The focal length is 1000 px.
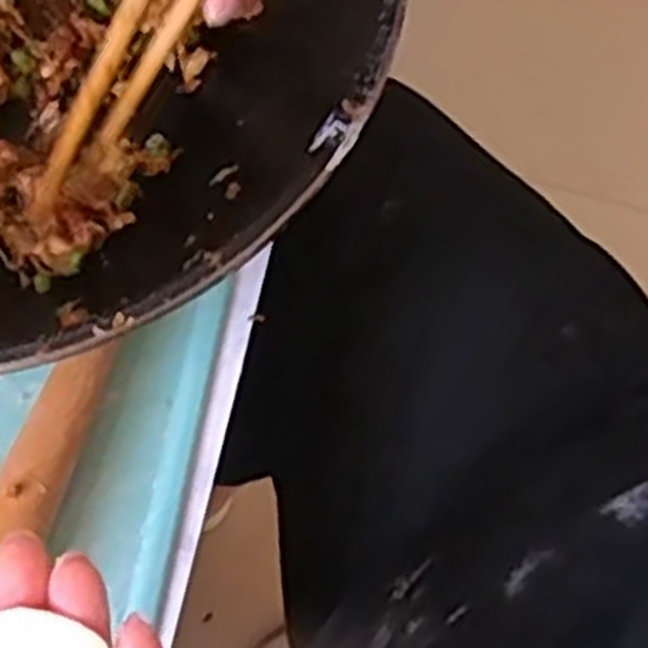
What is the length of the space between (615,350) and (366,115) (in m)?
0.177

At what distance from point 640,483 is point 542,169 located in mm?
739

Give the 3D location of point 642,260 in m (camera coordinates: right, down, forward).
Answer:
(0.318, -0.068, 1.088)

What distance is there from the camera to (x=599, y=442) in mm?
384

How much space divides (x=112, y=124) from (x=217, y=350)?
0.098m

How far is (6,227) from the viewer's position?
1.197ft

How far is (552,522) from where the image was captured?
35.4 cm

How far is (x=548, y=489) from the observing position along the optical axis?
37.0cm

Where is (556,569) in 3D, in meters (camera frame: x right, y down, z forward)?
(0.070, 0.076, 0.334)

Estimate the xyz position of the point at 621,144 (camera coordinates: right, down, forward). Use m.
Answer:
(0.286, -0.180, 1.035)

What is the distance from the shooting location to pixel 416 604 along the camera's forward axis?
34.3cm

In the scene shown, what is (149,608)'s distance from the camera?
1.147 feet

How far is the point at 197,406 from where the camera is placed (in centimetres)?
37.6

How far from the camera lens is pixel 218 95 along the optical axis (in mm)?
428

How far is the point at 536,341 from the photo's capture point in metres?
0.448

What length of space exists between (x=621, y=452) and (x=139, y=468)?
0.555ft

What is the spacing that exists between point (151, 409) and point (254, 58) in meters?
0.158
